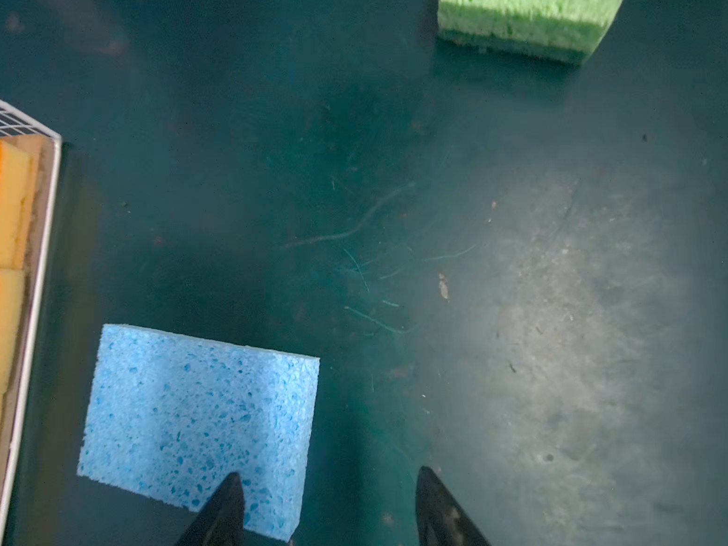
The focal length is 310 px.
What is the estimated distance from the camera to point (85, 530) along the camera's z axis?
0.150m

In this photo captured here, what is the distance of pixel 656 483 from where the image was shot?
5.30 inches

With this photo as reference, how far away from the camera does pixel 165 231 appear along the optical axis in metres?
0.179

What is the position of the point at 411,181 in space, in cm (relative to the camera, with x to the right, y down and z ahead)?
(2.3, -4.2, 17.0)

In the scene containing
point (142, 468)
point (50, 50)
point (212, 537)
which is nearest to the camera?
point (212, 537)

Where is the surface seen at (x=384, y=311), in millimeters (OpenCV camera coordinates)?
(9, 19, 157)

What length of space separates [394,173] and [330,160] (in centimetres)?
3.6

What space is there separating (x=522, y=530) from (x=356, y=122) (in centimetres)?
19.8

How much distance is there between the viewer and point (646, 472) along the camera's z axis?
136 millimetres

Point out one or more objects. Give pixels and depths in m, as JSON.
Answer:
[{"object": "light blue sponge", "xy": [196, 411], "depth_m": 0.138}]

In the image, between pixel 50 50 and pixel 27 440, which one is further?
pixel 50 50

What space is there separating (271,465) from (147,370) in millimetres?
78

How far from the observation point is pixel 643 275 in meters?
0.151

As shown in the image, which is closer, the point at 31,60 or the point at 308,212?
the point at 308,212

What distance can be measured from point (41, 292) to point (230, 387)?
6.05 inches

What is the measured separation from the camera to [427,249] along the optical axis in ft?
0.531

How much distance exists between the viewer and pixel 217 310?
167 millimetres

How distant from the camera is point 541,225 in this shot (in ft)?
0.522
